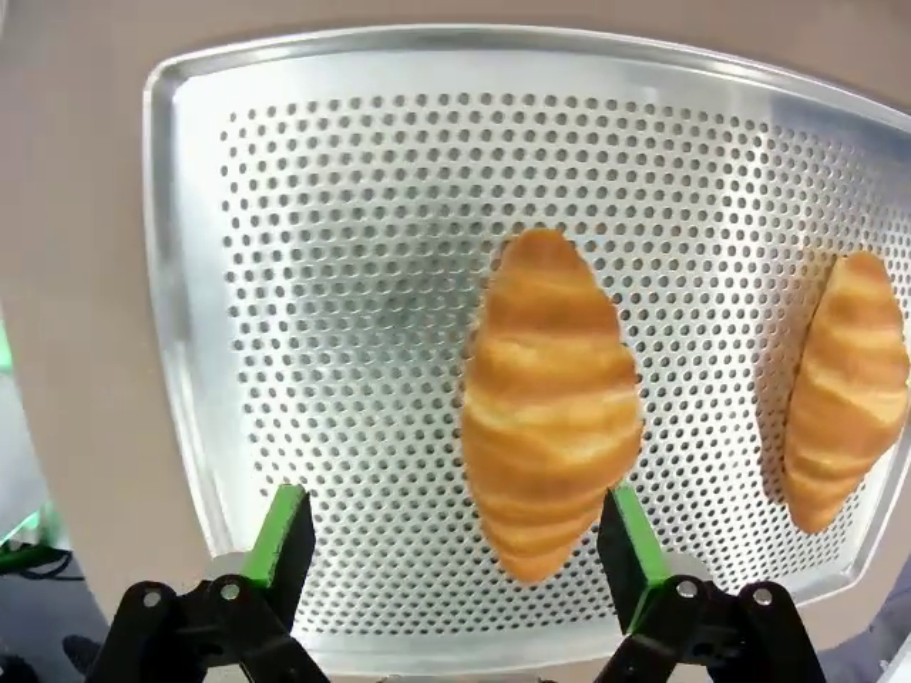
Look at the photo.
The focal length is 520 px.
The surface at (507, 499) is 1.7 inches above the table.
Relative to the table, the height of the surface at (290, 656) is 5.5 inches.
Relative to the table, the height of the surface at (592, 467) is 1.9 inches.
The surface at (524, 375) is 1.6 inches above the table.
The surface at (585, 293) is 1.2 inches above the table.
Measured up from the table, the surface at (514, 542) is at 1.4 inches.
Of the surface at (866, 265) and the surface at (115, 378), the surface at (115, 378) is lower.
